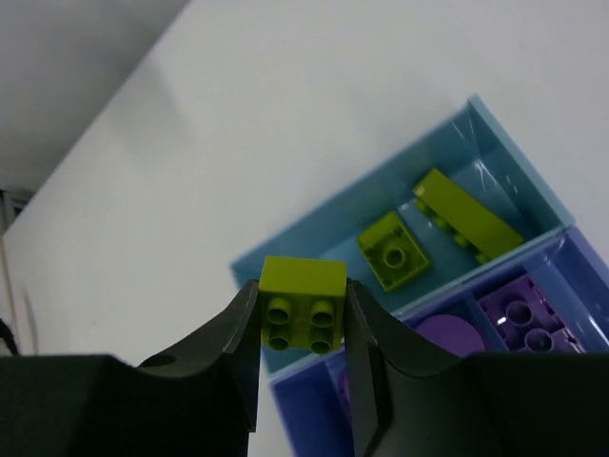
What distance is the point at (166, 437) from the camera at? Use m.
0.054
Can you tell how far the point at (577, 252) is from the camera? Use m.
0.148
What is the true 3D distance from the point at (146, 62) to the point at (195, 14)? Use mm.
82
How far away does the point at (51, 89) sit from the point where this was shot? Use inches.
20.7
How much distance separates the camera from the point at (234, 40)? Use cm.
36.7
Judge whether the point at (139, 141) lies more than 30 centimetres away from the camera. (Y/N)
Y
